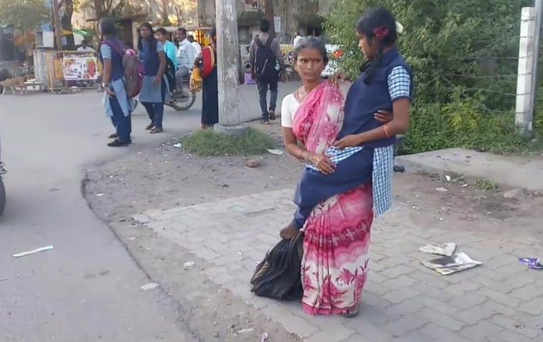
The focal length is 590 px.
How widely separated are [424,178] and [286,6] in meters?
18.4

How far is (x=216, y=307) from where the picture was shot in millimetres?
3654

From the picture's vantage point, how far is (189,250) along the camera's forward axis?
15.2 feet

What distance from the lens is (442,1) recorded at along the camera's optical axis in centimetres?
857

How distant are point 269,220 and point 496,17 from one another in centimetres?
544

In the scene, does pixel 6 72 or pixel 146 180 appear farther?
pixel 6 72

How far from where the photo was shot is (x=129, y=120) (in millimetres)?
8844

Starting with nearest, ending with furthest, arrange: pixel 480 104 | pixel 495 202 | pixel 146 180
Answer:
pixel 495 202, pixel 146 180, pixel 480 104

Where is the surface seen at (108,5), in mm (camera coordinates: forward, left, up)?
(29359, 8113, 8248)

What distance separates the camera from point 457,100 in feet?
27.0

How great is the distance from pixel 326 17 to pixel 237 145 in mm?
3402

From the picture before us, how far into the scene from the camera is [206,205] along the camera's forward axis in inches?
226

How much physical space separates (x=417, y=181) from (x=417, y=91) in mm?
2515

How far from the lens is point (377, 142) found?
3008mm

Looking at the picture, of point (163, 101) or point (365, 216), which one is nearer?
point (365, 216)

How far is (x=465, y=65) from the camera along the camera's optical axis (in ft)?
27.6

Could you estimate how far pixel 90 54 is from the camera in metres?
18.0

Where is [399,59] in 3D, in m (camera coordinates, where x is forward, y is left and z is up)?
(2.91, -0.63, 0.55)

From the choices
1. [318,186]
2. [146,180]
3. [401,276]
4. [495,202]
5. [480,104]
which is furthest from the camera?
[480,104]

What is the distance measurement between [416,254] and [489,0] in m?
5.79

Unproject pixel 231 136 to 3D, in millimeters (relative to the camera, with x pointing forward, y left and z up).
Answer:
(8219, 552, 486)

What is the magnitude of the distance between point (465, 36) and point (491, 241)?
14.8 feet

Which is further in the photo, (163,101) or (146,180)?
(163,101)
